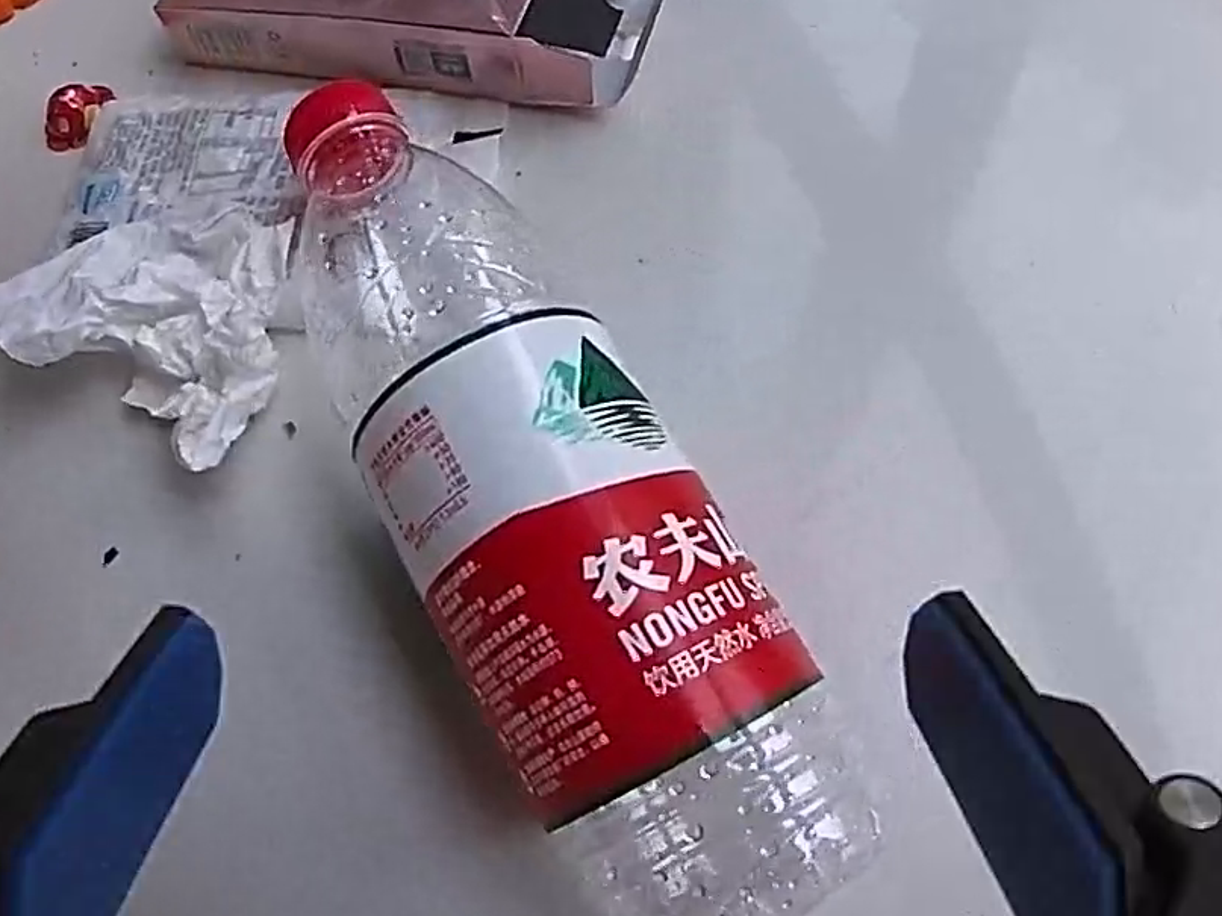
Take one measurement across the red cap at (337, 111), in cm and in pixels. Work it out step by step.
Physical size ≈ 2.9 cm
Endpoints: (283, 137), (382, 91)
Apparent size = √((382 - 283)² + (137 - 91)²) = 109 px
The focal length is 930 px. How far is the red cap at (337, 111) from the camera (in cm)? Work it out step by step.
Depth = focal length · physical size / apparent size = 930 · 2.9 / 109 = 24.7 cm
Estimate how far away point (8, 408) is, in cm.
25.2
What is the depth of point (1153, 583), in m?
0.201
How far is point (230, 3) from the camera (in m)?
0.277
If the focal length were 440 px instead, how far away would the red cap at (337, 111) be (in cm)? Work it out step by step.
Depth = focal length · physical size / apparent size = 440 · 2.9 / 109 = 11.7 cm
